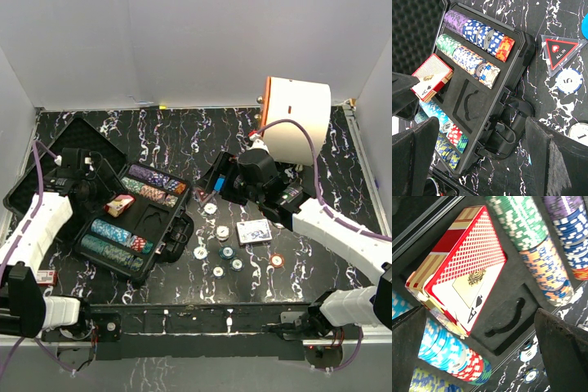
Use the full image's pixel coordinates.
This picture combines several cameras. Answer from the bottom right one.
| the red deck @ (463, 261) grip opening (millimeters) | 63 |
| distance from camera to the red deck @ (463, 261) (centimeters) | 15 |
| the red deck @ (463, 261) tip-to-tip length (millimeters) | 90 |
